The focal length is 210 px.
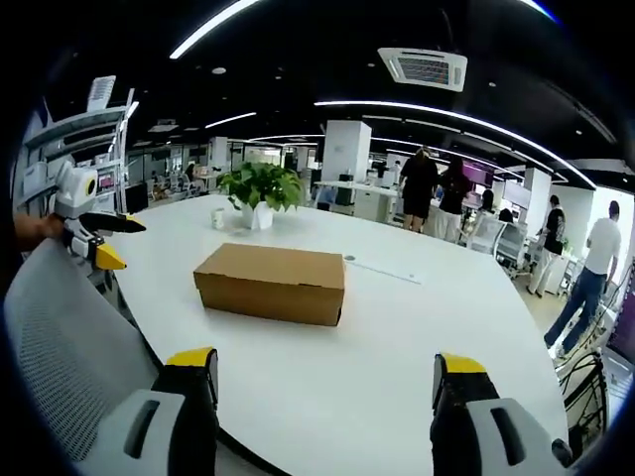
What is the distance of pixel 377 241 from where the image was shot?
0.889 metres

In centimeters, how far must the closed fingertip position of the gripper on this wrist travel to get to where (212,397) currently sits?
8.6

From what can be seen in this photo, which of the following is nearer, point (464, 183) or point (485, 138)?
point (464, 183)

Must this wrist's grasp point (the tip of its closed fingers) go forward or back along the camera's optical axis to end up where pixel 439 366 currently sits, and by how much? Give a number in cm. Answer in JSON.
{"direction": "back", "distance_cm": 4.4}

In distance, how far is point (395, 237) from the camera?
97.4 centimetres

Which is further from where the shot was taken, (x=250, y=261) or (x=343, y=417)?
(x=250, y=261)

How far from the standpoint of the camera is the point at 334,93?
3.326 metres

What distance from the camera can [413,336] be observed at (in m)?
0.379

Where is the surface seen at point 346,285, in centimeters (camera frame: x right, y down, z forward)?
(5.6, 7.8, 54.7)

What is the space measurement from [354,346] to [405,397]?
0.133 metres

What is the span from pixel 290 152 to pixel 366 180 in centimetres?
235.0

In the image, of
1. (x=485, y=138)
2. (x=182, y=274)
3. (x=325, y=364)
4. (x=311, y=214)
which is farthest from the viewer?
(x=485, y=138)

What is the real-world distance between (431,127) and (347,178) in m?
2.833

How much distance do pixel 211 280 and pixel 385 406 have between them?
37.1cm

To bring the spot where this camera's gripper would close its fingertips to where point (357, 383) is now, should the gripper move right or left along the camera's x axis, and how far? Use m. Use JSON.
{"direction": "right", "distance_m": 0.039}

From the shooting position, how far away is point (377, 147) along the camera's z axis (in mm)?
5899

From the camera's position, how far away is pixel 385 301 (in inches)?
19.23

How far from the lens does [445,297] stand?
519mm

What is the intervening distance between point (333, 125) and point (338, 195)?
2.372 metres

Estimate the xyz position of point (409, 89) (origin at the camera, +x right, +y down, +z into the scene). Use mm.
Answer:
(1502, -2972, 2655)

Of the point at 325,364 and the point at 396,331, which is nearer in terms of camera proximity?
the point at 325,364

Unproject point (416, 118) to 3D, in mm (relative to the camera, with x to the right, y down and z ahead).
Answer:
(2327, -3513, 4165)

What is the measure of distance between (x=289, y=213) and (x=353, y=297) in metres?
0.822

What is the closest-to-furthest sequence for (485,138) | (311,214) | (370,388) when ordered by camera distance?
(370,388) → (311,214) → (485,138)

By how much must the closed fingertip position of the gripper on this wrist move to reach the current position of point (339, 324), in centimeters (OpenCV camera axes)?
(1.8, 8.4, 27.7)

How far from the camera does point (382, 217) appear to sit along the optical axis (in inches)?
138.04

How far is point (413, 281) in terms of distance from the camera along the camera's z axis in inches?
23.52
